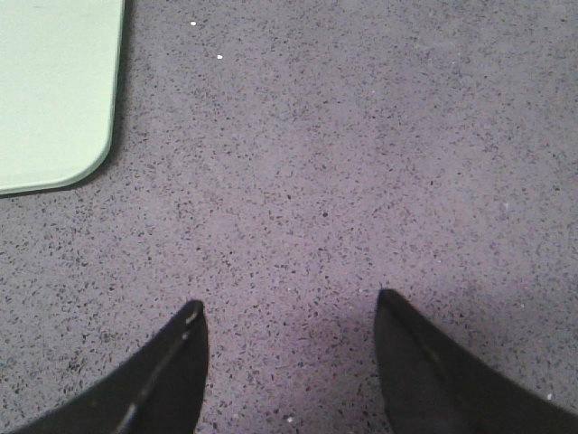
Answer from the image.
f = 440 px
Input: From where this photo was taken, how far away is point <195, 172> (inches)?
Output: In camera coordinates, point <195, 172> has a depth of 12.0in.
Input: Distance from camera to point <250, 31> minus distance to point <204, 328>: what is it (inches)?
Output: With point <204, 328> set to zero depth, point <250, 31> sits at 10.4in.
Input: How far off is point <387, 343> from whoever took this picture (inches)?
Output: Point <387, 343> appears at a camera distance of 4.0in.
